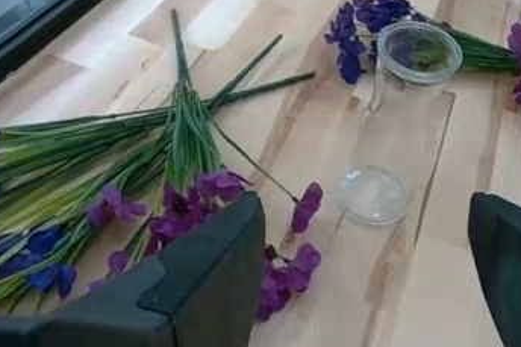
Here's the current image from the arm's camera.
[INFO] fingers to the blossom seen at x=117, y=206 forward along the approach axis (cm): 17.4
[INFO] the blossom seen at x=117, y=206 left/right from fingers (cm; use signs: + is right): -14.1
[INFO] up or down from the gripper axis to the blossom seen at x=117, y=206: down
